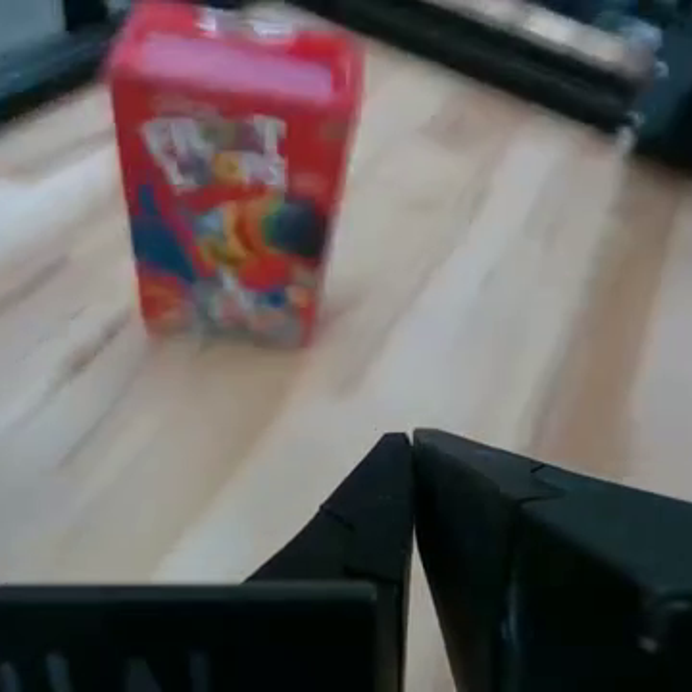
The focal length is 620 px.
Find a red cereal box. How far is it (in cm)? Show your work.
Location: (233, 170)
Opposite edges: (119, 164), (341, 182)
Size in pixels = √((341 - 119)² + (182 - 164)²) = 223 px
True size ≈ 7.4 cm
Distance from the camera = focal length · true size / size in pixels = 620 · 7.4 / 223 = 20.6 cm
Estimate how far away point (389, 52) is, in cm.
48.6
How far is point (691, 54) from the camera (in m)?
0.430
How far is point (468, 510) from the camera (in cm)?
7.7
